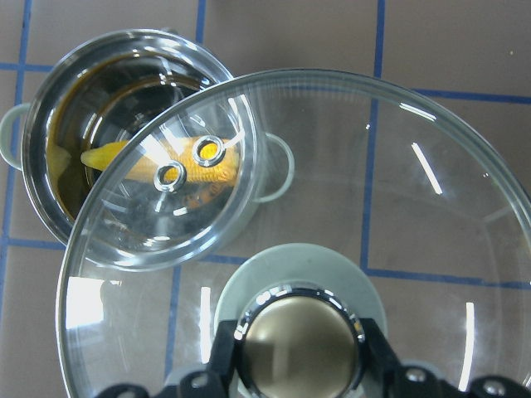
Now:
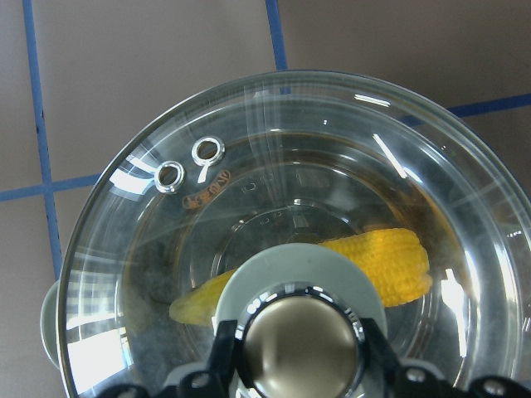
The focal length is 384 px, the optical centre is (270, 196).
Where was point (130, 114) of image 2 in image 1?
[91, 31]
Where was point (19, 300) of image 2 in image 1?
out of view
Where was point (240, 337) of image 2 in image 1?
moved
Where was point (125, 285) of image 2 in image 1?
[55, 117]
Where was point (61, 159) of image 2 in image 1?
[36, 50]
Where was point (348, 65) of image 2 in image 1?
[243, 37]
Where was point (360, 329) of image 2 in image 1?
moved
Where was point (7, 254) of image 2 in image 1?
out of view
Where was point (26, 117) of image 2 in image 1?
[17, 14]
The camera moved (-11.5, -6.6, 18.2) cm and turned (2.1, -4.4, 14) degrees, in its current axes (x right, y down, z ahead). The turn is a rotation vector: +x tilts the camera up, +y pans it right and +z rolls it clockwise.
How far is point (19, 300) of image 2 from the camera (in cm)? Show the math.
In image 1: out of view, so can't triangulate
Estimated depth ~ 37.2 cm
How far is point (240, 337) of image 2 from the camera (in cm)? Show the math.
In image 1: it moved, so can't triangulate
Estimated depth ~ 14.0 cm
